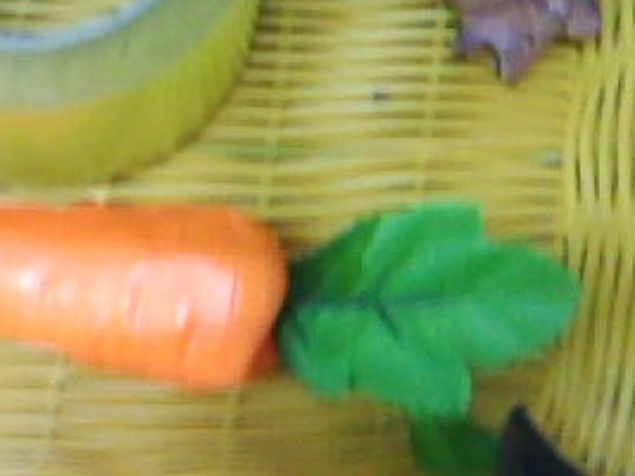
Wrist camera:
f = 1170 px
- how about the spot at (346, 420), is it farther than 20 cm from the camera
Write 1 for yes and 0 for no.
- 1
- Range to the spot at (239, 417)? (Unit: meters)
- Estimated at 0.275 m.
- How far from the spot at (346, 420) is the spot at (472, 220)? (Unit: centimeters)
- I get 5.7 cm.
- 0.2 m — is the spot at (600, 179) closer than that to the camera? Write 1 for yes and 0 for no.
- 0
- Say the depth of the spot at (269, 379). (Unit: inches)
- Maybe 10.9 in.
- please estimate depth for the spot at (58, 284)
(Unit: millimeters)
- Roughly 246 mm.
